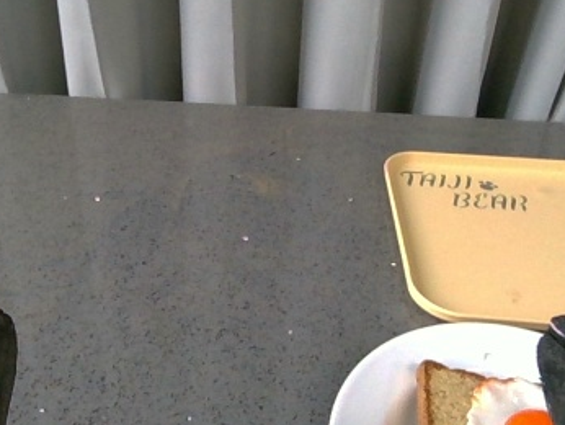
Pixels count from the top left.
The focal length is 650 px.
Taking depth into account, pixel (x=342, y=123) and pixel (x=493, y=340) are 13.9 inches apart.
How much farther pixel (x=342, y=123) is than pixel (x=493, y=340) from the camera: 11.9 inches.
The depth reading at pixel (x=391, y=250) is 20.3 inches.
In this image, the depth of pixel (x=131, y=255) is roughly 19.4 inches.
